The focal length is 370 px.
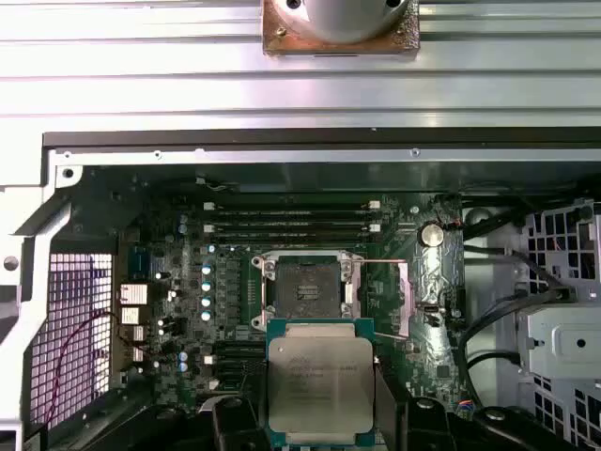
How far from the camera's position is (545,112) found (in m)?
0.360

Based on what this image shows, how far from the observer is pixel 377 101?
369 mm

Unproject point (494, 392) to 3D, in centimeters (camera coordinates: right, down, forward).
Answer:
(18.2, 15.2, 34.4)

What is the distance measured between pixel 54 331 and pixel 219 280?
136 mm

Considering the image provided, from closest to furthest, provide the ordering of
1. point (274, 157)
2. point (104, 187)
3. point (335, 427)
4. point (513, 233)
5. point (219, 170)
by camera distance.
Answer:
1. point (335, 427)
2. point (274, 157)
3. point (104, 187)
4. point (219, 170)
5. point (513, 233)

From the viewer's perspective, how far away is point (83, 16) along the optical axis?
0.379 m

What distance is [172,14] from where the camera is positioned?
379 mm

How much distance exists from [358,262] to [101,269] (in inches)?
8.41

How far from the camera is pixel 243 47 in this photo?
0.376 m

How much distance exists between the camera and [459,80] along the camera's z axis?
1.206 ft

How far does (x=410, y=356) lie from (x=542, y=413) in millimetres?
124

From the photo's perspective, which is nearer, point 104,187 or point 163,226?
point 104,187

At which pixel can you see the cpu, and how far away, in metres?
(321, 383), 0.151 metres

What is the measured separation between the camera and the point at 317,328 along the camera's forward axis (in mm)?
158

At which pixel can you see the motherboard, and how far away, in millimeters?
[170,272], 345 millimeters

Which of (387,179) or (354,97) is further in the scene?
(354,97)

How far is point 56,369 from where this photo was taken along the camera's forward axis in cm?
23.5

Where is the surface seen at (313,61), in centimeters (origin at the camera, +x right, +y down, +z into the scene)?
(1.5, -16.9, 37.4)

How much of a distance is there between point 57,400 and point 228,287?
0.484 ft
